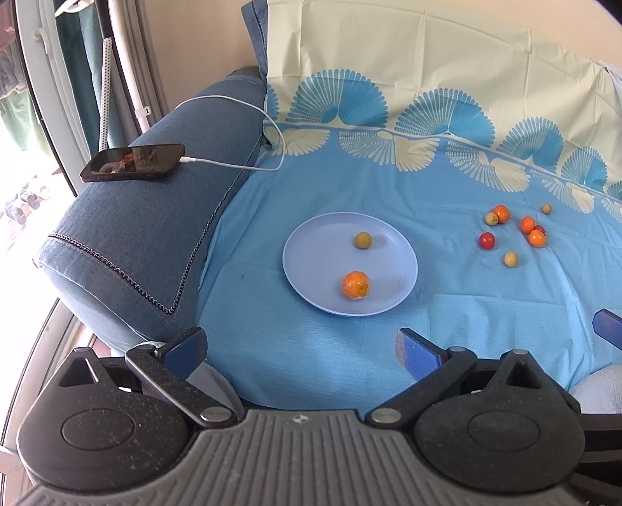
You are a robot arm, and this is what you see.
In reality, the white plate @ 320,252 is 19.9 cm wide.
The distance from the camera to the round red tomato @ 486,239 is 44.1 cm.
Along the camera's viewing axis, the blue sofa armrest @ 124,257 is 27.9 cm out.
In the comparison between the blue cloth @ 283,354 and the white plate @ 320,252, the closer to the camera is the blue cloth.
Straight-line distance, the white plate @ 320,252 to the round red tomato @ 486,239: 30.2 cm.
